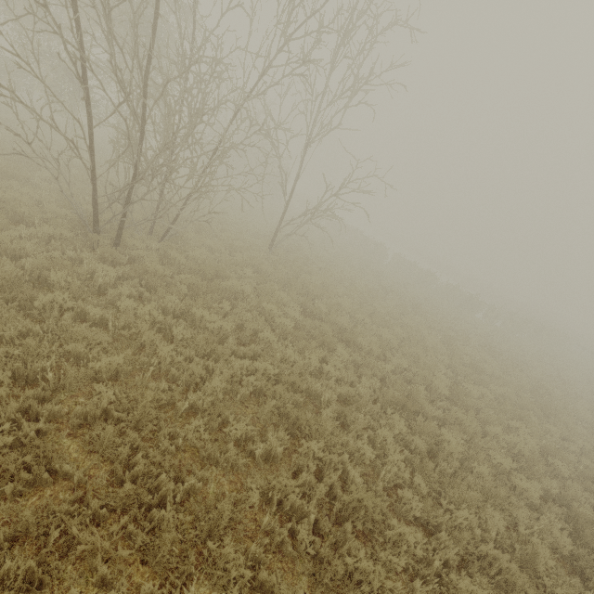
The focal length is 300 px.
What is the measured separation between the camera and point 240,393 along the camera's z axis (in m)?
5.84

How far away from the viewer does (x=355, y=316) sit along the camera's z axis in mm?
11922

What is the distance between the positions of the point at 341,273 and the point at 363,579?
14133 millimetres

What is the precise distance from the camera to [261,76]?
30.2 ft

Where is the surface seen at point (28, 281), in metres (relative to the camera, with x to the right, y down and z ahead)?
(-5.74, -0.33, 6.35)

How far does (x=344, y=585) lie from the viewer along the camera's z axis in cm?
386

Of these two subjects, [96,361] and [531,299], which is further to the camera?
[531,299]

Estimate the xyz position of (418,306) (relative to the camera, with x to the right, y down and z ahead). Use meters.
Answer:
(7.20, 0.58, 17.66)

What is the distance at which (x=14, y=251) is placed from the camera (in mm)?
6629

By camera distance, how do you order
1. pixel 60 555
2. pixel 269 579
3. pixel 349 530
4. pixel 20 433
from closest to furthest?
pixel 60 555 → pixel 269 579 → pixel 20 433 → pixel 349 530

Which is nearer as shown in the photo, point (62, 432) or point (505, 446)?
point (62, 432)

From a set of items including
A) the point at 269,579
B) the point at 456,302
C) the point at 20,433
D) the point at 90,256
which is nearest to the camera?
the point at 269,579

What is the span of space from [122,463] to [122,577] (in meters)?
1.31

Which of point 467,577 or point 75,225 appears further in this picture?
point 75,225

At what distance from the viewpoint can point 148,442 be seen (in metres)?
4.50

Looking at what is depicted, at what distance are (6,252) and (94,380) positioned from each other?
4.21 m

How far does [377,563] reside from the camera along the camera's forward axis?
4223 mm

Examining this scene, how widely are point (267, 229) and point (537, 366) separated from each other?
720 inches

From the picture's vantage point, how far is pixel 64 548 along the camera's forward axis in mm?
3021

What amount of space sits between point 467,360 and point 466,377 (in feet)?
9.81

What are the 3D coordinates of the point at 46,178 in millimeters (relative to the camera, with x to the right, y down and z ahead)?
(-9139, -4324, 10852)

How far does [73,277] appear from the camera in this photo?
6.38 metres

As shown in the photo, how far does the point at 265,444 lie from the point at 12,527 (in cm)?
318
